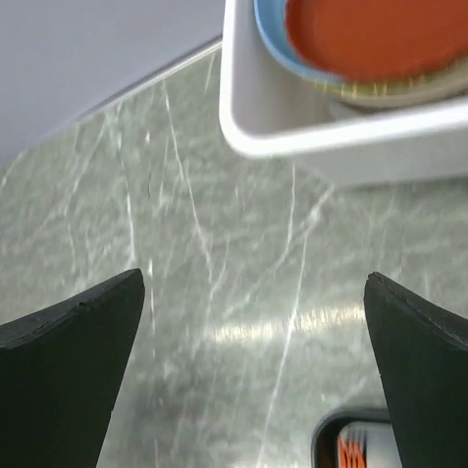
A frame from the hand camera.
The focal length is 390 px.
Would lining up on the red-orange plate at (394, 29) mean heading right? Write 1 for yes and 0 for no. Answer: 1
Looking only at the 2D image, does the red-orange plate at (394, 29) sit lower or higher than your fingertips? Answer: higher
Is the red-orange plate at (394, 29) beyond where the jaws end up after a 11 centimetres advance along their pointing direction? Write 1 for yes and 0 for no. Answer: 1
